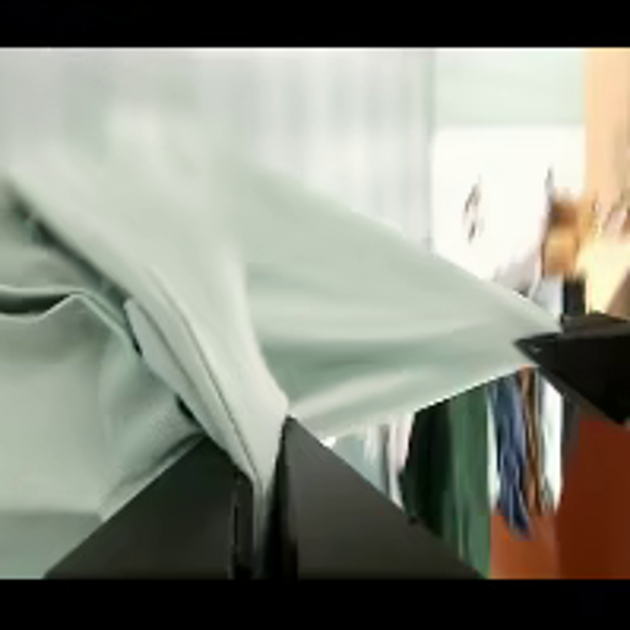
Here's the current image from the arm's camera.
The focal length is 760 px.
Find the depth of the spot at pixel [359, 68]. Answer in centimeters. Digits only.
67.2

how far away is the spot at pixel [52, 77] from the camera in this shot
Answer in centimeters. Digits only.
36.9

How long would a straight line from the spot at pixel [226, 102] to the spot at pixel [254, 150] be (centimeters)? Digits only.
4.6

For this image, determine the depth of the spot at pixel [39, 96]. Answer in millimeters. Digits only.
365

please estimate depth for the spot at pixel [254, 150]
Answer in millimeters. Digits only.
536

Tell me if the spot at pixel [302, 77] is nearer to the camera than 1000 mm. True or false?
true

